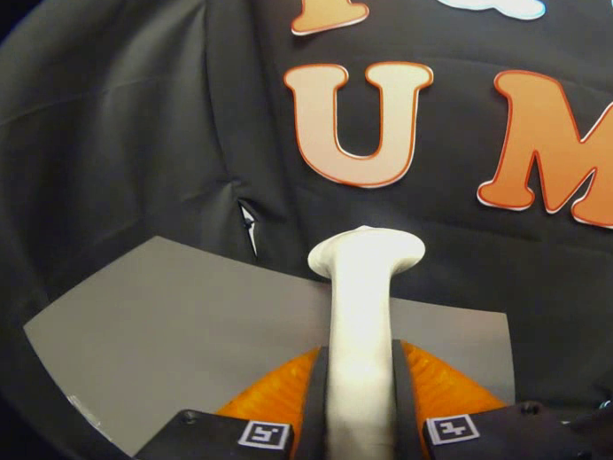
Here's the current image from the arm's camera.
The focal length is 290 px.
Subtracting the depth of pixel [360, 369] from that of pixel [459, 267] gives 17 inches.
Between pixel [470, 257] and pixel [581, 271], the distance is 10 inches.
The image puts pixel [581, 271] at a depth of 15 inches.
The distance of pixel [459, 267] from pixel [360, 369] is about 21 inches.
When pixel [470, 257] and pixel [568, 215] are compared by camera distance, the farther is pixel [470, 257].
